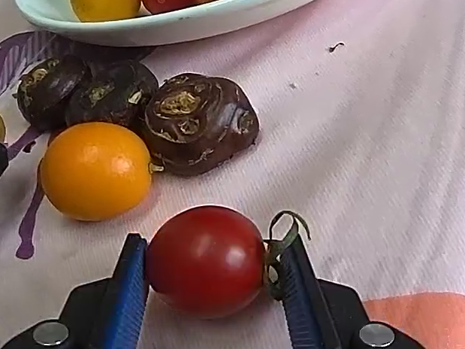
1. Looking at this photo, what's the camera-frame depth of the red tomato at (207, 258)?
It's 10.6 cm away.
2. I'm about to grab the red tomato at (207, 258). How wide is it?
Probably around 2.9 cm.
